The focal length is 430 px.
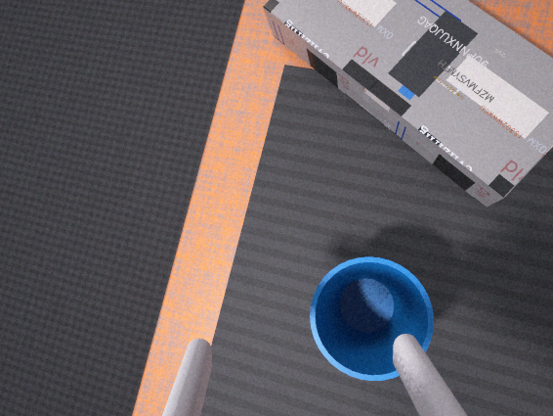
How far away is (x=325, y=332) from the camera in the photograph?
0.850ft

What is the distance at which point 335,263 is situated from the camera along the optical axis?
0.345 m

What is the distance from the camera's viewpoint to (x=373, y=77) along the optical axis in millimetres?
317

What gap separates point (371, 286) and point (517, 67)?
0.612 feet

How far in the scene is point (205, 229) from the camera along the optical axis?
0.370 metres

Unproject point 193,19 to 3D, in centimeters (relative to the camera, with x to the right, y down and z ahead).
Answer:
(-26.4, -60.2, 138.0)

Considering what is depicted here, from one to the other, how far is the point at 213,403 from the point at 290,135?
0.759ft

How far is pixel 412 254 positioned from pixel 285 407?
15.6cm

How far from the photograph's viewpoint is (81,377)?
1.270 m

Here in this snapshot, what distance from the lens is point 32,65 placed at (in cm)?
147.0

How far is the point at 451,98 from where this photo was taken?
0.998ft

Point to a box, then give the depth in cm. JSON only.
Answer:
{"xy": [435, 74], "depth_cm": 30.9}

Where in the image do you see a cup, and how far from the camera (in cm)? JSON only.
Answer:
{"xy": [368, 315], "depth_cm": 33.0}

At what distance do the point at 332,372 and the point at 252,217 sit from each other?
14.0 centimetres

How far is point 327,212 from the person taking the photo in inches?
13.88

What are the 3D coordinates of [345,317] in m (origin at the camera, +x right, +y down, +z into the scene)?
(0.054, 0.086, 0.333)
